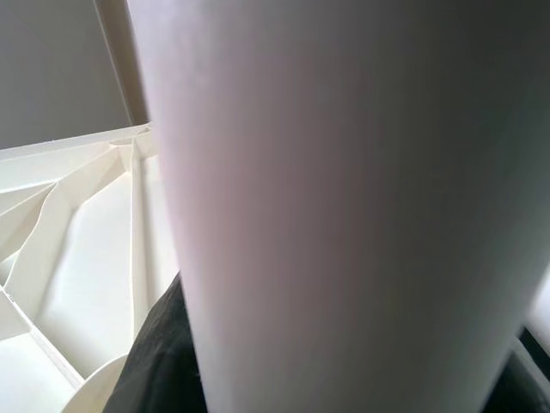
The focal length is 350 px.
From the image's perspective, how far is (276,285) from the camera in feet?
0.202

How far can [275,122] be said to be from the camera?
0.170 feet

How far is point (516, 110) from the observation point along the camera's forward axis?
0.051 metres

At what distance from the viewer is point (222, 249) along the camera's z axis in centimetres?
6.2

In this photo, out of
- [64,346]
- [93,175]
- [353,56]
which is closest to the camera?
[353,56]

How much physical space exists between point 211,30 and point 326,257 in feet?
0.157

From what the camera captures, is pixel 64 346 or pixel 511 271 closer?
pixel 511 271

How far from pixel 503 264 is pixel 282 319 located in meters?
0.042

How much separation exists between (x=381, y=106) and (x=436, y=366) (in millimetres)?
49

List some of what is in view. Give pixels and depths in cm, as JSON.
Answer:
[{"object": "tabletop", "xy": [78, 224], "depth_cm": 33.8}, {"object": "leg", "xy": [343, 206], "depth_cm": 5.6}]

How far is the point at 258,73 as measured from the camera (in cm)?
4.7

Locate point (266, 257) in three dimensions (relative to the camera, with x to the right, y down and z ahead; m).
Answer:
(-0.001, 0.010, 0.061)

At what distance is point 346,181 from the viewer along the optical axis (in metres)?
0.055

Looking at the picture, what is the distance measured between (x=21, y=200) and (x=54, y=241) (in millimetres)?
132

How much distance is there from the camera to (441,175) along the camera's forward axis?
5.3 centimetres

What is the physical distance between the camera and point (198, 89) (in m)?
0.070

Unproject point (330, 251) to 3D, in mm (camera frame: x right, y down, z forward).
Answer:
(9, 8, 57)

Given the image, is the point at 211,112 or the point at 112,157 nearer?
the point at 211,112
